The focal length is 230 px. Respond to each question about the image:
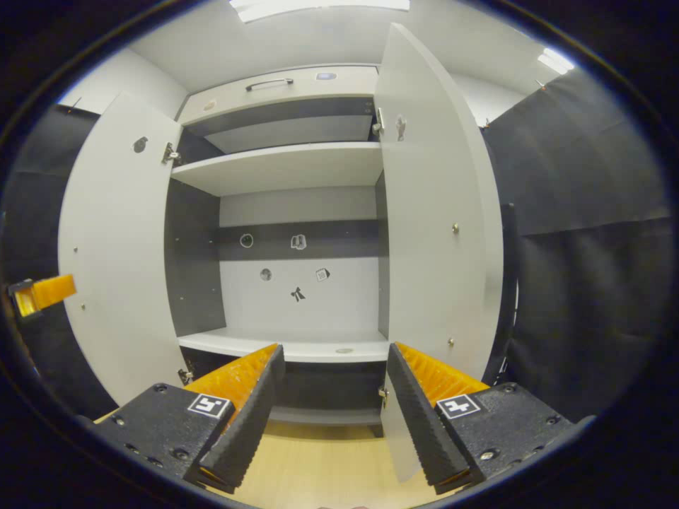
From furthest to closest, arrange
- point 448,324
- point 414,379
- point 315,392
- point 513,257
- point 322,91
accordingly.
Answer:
point 513,257
point 315,392
point 322,91
point 448,324
point 414,379

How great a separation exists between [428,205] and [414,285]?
10.6cm

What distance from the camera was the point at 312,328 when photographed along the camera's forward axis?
635 mm

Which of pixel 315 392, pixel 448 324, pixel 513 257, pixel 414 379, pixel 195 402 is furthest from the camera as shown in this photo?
pixel 513 257

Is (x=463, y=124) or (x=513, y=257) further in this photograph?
(x=513, y=257)

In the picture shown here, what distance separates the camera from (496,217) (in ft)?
0.362

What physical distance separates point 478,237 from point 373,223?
502 mm

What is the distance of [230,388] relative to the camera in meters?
0.082

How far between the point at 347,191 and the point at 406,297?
43.2 cm

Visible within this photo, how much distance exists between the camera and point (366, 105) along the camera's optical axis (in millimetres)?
414

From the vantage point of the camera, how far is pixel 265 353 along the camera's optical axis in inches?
5.04

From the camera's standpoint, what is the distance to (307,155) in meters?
0.405

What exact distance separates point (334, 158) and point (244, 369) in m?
0.439

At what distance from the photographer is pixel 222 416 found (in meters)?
0.053

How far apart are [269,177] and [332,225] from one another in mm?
226

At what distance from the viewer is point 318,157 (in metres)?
0.418

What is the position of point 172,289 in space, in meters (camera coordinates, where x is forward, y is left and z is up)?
(0.407, 0.377, -0.088)

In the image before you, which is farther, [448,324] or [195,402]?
[448,324]

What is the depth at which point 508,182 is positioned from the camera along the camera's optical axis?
0.849 m

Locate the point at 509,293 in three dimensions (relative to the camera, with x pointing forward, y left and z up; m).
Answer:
(0.868, -0.839, -0.211)

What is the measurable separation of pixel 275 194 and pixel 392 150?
0.421 metres

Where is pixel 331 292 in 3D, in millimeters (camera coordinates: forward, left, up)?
(630, 23, -121)

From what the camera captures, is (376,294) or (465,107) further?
(376,294)
